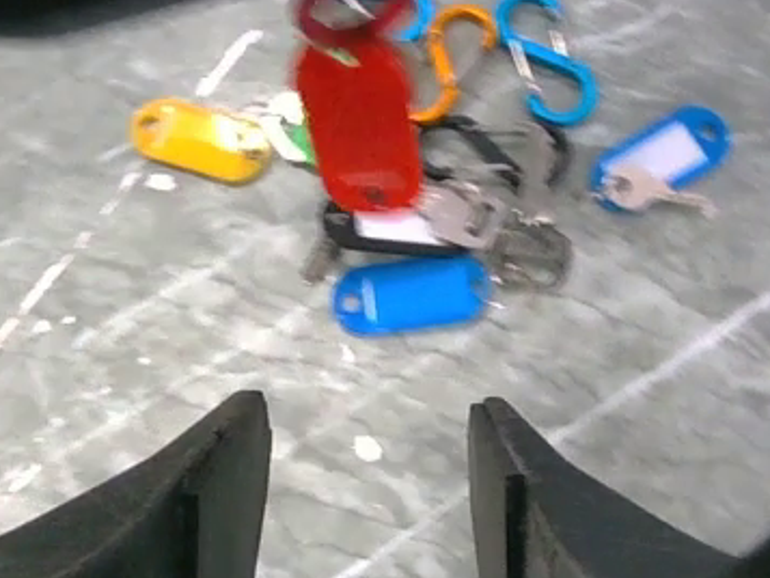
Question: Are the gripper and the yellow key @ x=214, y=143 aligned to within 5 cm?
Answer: No

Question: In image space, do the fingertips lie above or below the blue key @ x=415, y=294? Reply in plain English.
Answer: The fingertips appear below the blue key @ x=415, y=294 in the picture.

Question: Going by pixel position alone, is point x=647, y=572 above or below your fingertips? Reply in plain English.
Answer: Point x=647, y=572 appears below the fingertips in the camera image.

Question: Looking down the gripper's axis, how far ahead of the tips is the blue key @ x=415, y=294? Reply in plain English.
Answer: Projected onto the approach axis, the distance from the fingertips to the blue key @ x=415, y=294 comes to 8.7 cm.

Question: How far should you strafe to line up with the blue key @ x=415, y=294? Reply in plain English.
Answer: The lateral offset of the blue key @ x=415, y=294 from the gripper fingertips is 0.7 cm to the right.

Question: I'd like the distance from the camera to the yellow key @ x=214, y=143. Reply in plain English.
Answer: From the lens, the yellow key @ x=214, y=143 is about 28.1 cm away.

